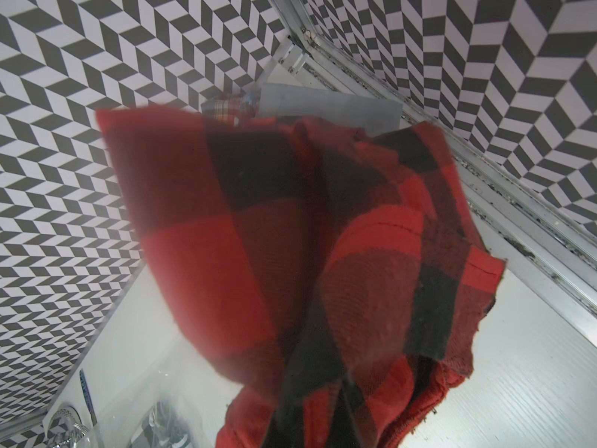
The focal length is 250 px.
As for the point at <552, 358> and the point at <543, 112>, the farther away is the point at <552, 358>.
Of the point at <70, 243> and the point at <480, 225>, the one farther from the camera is the point at <70, 243>.
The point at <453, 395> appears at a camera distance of 28.7 cm.
